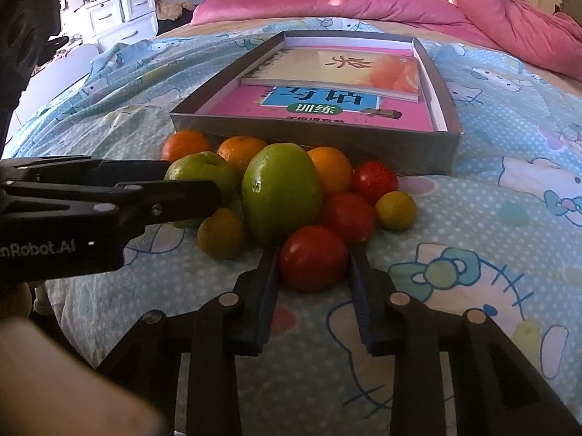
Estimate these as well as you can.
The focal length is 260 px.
**Any idea how wide the red tomato seen at [314, 256] is? Answer in inches.**
roughly 1.1 in

**For the red tomato seen at [314, 256] and the bedsheet seen at [511, 224], whose distance to the camera is larger?**
My answer is the bedsheet.

**Compute the depth of the shallow grey box in camera coordinates. Answer in inches.**
I'd say 6.2 in.

